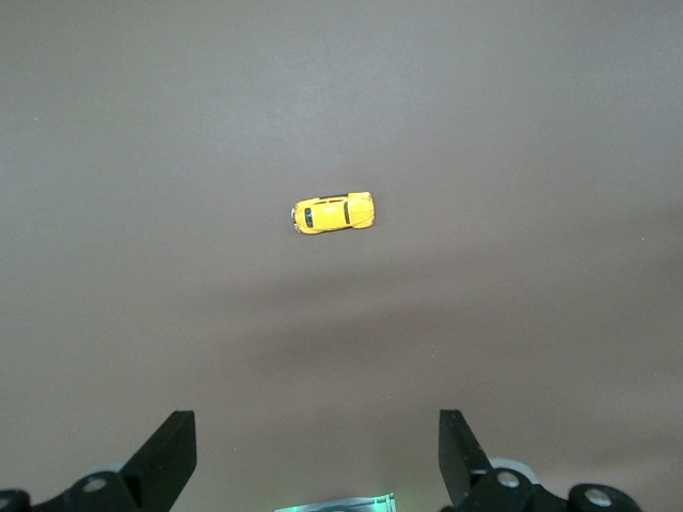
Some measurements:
Operator: How far forward is the yellow beetle car at [323, 213], measured from the fingertips along where the gripper points? Answer in a sentence.
Robot: The fingertips would come level with the yellow beetle car at [323, 213] after a forward move of 38 cm.
